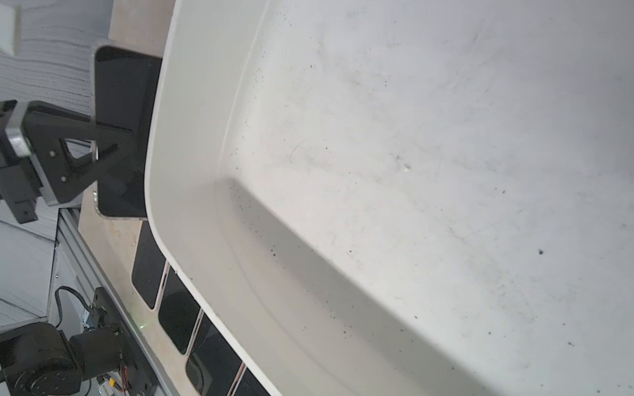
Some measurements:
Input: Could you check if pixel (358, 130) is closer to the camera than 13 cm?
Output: No
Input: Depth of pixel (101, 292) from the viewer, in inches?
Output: 17.8 in
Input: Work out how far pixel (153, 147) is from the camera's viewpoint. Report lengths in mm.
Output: 247 mm
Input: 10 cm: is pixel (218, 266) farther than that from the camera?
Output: Yes
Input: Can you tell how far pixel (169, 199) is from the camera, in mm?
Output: 261 mm
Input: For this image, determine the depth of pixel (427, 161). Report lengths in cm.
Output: 22.2 cm
